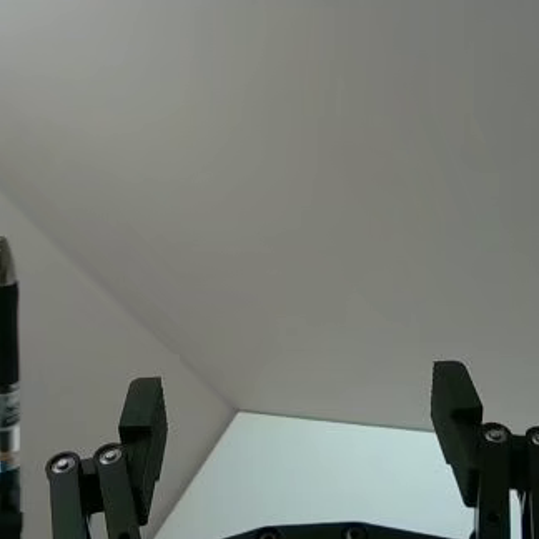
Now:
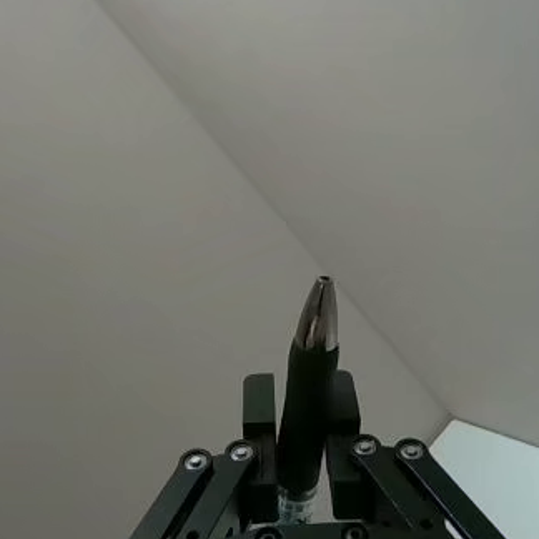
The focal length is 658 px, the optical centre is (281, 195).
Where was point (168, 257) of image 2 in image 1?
out of view
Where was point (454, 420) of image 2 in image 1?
[239, 412]
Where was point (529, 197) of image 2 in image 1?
[246, 201]
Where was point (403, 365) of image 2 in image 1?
[188, 371]
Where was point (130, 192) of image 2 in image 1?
out of view
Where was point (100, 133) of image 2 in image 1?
out of view
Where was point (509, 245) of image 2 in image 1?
[242, 243]
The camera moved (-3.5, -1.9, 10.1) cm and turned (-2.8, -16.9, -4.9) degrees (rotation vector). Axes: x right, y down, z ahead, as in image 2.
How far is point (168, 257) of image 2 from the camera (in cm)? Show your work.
In image 1: out of view, so can't triangulate
Depth by eye ~ 84.7 cm
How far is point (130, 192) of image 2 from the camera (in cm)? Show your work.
In image 1: out of view, so can't triangulate
Depth by eye ~ 84.0 cm
